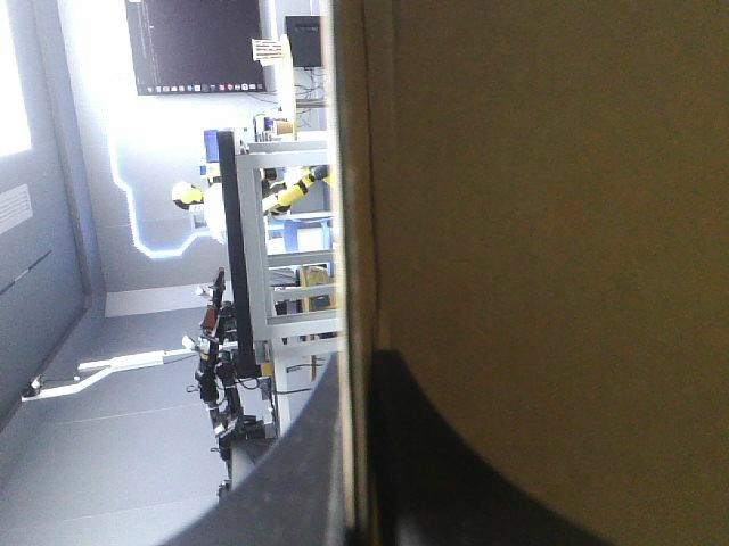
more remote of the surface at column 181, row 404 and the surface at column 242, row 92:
the surface at column 242, row 92
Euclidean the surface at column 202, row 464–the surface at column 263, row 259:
168 cm
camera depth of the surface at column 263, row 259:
152 cm
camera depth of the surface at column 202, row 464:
275 cm
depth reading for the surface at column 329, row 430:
9 cm
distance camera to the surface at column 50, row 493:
261 cm
